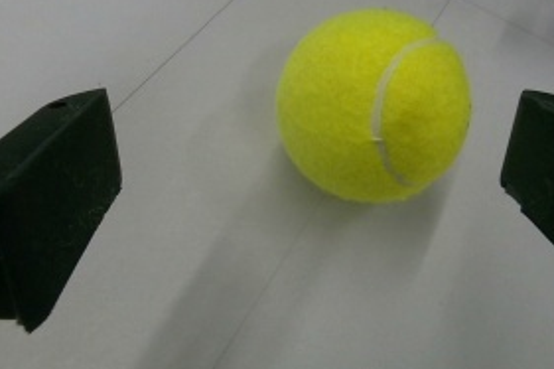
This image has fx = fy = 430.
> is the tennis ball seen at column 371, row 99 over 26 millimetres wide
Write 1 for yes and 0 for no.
1
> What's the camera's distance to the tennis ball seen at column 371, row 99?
123 millimetres
